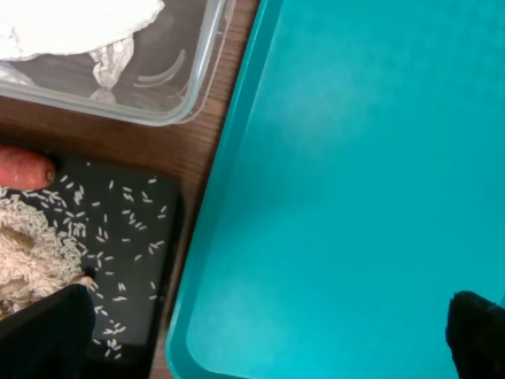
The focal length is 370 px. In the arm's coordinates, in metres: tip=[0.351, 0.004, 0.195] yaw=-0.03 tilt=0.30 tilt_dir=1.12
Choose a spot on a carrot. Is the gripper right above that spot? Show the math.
Carrot: pixel (12, 167)
Going straight down, the gripper lands at: (237, 170)
Offset right in the picture ≈ -0.150 m
Offset up in the picture ≈ 0.008 m
Picture right, in the arm's axes = (cos(yaw), sin(yaw)) = (cos(-0.03), sin(-0.03)) = (1.000, -0.030)
Picture up, in the arm's axes = (-sin(yaw), cos(yaw)) = (0.030, 1.000)
Move = offset right × picture right + offset up × picture up = -0.150 × (1.000, -0.030) + 0.008 × (0.030, 1.000) = (-0.150, 0.013) m
Goal = tip + move = (0.351, 0.004) + (-0.150, 0.013) = (0.201, 0.017) m
Length of the move = √((-0.150)² + 0.013²) = 0.151 m
Lined up (within 0.02 m)? 0.151 ≥ 0.02, so no
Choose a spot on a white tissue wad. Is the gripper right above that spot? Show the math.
White tissue wad: pixel (24, 12)
Going straight down, the gripper lands at: (237, 170)
Offset right in the picture ≈ -0.127 m
Offset up in the picture ≈ 0.103 m
Picture right, in the arm's axes = (cos(yaw), sin(yaw)) = (cos(-0.03), sin(-0.03)) = (1.000, -0.030)
Picture up, in the arm's axes = (-sin(yaw), cos(yaw)) = (0.030, 1.000)
Move = offset right × picture right + offset up × picture up = -0.127 × (1.000, -0.030) + 0.103 × (0.030, 1.000) = (-0.124, 0.107) m
Goal = tip + move = (0.351, 0.004) + (-0.124, 0.107) = (0.227, 0.111) m
Length of the move = √((-0.124)² + 0.107²) = 0.164 m
Lined up (within 0.02 m)? 0.164 ≥ 0.02, so no
